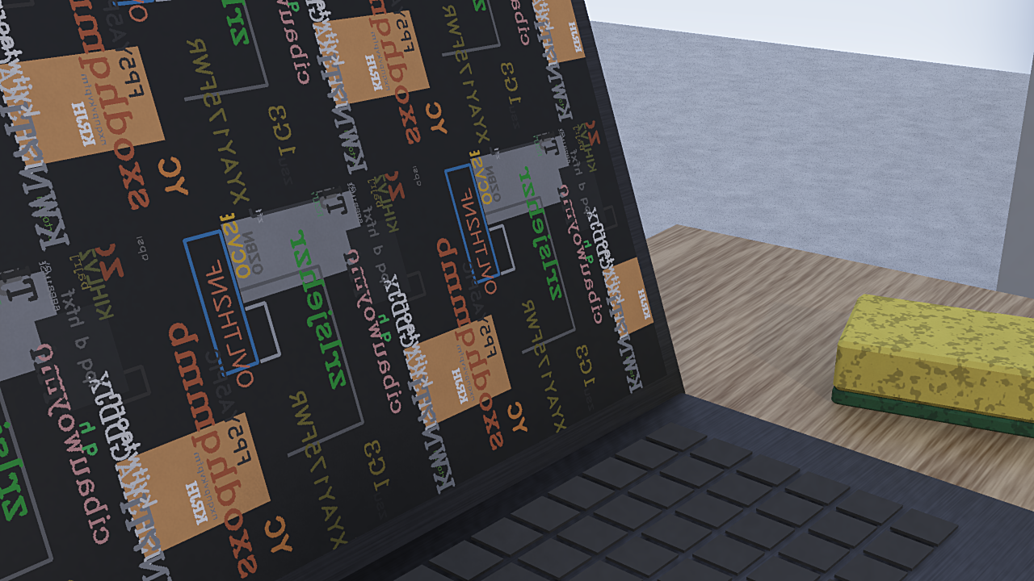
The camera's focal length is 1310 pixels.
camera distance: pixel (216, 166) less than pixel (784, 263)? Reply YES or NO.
YES.
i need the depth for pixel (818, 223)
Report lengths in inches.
116
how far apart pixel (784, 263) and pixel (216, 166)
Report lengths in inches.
16
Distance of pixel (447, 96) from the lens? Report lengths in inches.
17
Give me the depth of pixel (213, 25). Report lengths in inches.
15
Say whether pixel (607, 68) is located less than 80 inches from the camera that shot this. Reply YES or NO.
NO.
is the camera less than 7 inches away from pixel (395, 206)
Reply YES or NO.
NO.
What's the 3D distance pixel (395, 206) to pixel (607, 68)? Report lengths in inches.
171
